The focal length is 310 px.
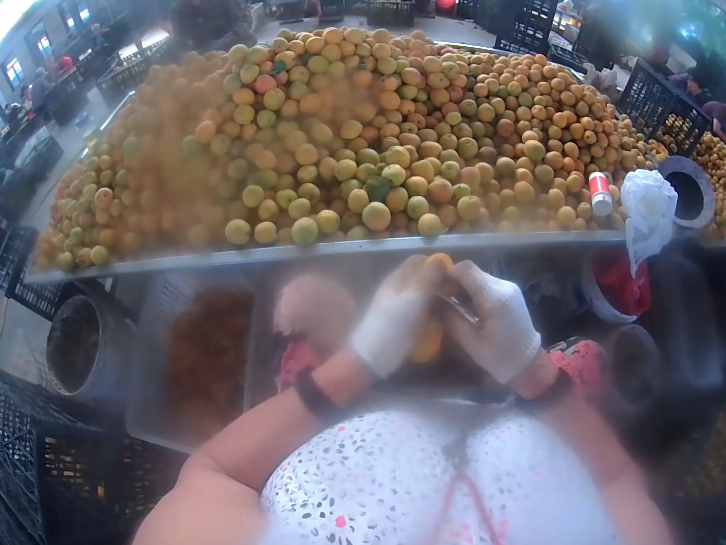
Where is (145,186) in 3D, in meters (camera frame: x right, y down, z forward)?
(-0.521, -0.206, 0.576)

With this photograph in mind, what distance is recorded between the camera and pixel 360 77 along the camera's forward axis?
0.654 m

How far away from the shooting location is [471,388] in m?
0.299

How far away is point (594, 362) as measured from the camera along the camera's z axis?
377 mm

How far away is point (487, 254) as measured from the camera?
0.780 meters

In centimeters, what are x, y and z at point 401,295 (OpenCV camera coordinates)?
(3.5, 2.1, 27.5)

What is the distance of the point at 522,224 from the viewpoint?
584mm

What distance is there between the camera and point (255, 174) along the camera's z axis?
1.897 feet

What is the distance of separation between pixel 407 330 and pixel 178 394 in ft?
2.733

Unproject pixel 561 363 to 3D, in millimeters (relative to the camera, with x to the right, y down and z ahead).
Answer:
(325, 148, 407)

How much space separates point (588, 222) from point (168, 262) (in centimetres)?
94.6

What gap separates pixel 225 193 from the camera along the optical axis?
0.567 metres

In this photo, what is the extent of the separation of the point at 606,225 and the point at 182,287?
1.198m

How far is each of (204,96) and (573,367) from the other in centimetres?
91.9

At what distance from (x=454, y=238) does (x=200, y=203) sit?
51.9cm

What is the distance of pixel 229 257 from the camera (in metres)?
0.570

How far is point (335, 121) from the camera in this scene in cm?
66.0
